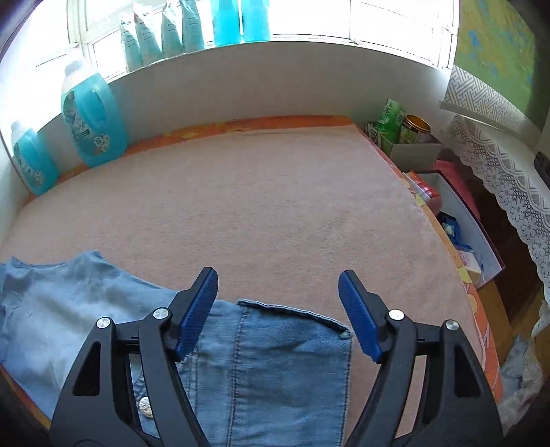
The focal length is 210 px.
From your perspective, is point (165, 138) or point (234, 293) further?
point (165, 138)

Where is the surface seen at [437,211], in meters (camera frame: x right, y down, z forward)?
(0.341, -0.015, 0.359)

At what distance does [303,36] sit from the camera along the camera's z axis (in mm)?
370

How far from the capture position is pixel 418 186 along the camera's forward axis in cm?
36.2

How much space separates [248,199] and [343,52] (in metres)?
0.41

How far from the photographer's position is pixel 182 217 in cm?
26.6

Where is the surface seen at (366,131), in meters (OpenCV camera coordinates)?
(0.231, -0.224, 0.479)

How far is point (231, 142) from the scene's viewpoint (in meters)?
0.39

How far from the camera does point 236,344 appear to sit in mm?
135

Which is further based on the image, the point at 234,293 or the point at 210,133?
the point at 210,133

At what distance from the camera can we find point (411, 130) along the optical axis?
0.41 metres

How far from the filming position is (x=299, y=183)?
0.30 meters

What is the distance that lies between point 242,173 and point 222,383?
0.28m

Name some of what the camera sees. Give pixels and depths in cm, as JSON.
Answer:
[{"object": "pink towel", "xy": [275, 206], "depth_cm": 27.5}, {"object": "waistband", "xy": [292, 311], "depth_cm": 14.3}]

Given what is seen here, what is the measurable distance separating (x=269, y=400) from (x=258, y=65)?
1.753ft

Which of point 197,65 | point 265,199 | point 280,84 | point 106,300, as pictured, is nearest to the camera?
point 106,300

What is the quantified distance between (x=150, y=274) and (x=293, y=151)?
29.6 centimetres

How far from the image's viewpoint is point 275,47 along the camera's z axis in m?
0.35
